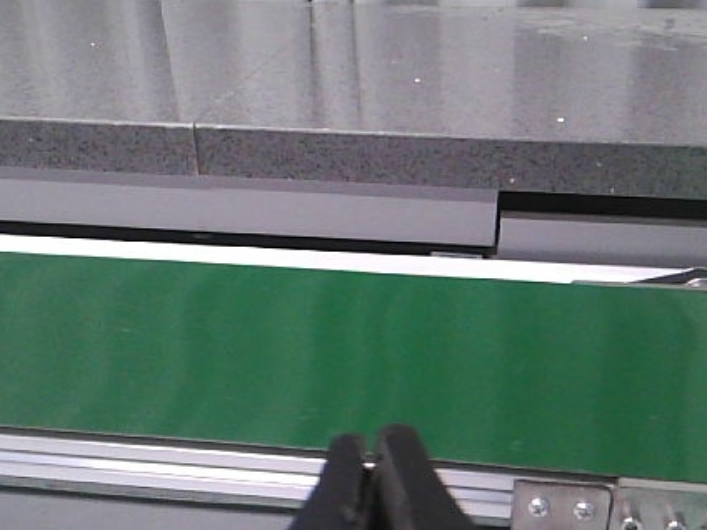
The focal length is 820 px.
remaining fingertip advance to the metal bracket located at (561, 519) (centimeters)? 14.9 centimeters
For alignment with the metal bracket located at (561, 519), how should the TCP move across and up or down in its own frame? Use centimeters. Right: 6.6 centimeters, down: 11.7 centimeters
